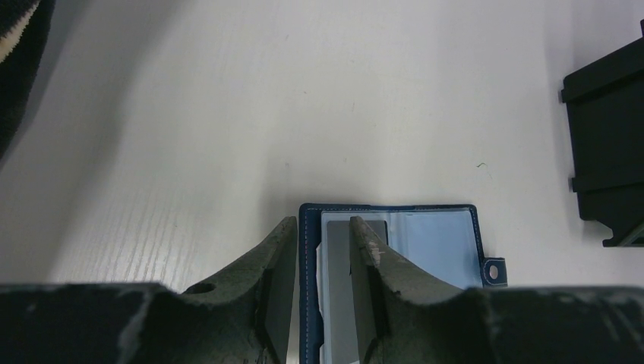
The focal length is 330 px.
Estimate the straight-line distance from the gripper tips to the card holder at pixel (x=432, y=239). [metres]
0.124 m
my fingertips and the grey card at pixel (x=338, y=288), less than 0.029 m apart? Reply YES or NO.
NO
